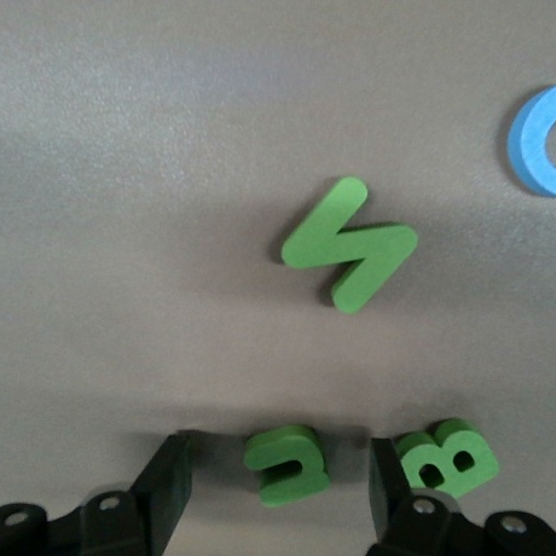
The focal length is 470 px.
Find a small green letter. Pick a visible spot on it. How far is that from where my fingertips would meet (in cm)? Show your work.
Where the fingertips would meet: pixel (279, 472), depth ≈ 16.4 cm
Small green letter: pixel (287, 456), depth ≈ 14.9 cm
Forward = object depth − fingertip depth = 14.9 − 16.4 = -1.5 cm
Right of the fingertips ≈ 0.4 cm
Down from the fingertips ≈ -1.1 cm
Distance = √(forward² + right² + down²) = √((-1.5)² + 0.4² + (-1.1)²) = 1.9 cm
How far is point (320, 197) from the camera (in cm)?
14.0
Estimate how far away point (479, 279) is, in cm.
14.8
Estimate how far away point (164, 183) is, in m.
0.136
